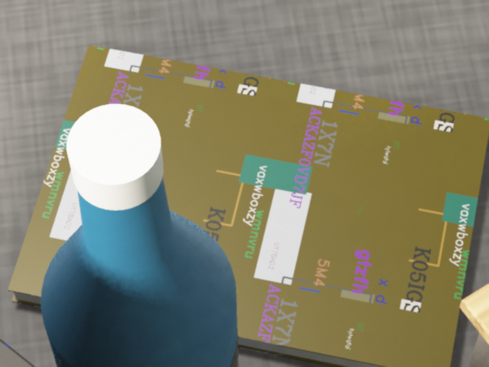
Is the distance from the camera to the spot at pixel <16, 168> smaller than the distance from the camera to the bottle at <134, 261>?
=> no
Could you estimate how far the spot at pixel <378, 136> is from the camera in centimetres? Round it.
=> 81 centimeters
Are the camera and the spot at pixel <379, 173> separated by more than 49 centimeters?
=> yes
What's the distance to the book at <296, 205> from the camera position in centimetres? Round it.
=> 79 centimeters
